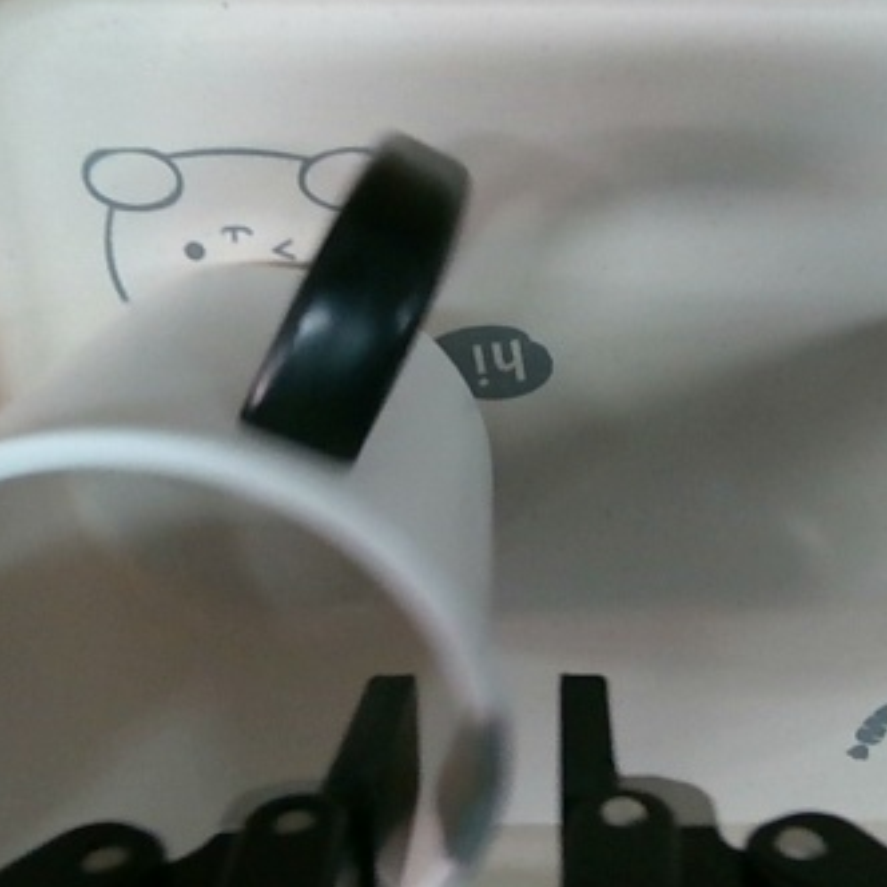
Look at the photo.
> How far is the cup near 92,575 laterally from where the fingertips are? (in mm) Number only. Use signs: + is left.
+84
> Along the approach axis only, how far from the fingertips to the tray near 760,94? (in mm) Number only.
37
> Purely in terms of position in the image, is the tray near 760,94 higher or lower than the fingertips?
higher
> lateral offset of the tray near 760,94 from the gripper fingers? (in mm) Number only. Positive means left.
-49
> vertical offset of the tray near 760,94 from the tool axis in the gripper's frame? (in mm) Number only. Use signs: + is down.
-106
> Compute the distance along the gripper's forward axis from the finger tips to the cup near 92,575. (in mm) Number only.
48
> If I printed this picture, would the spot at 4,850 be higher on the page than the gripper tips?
no
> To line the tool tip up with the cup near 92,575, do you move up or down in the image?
up
